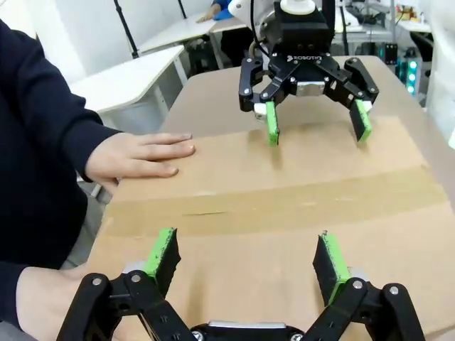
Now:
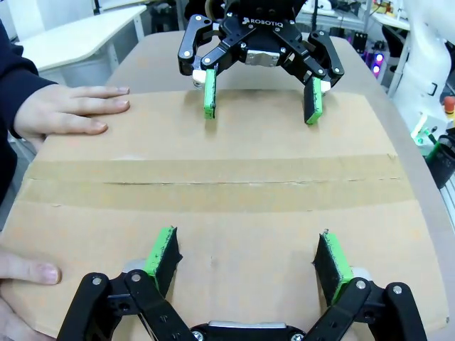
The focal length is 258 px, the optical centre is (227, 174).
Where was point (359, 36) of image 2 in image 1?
[389, 47]
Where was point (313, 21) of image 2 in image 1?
[344, 40]
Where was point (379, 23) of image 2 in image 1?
[406, 30]
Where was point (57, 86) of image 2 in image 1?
[124, 134]
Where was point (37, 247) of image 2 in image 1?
hidden
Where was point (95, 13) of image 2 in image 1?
[134, 56]
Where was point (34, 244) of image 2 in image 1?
hidden
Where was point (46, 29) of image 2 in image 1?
[88, 74]
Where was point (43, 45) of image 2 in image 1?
[90, 90]
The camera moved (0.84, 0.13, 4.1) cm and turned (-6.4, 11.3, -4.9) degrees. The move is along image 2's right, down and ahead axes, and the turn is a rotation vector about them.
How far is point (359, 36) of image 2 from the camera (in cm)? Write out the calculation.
Same point in image 1: (389, 47)
Lens distortion: too large to triangulate
Depth ≈ 122.8 cm
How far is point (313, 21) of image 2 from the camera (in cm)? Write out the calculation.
Same point in image 1: (344, 40)
Lens distortion: too large to triangulate
Depth ≈ 121.9 cm
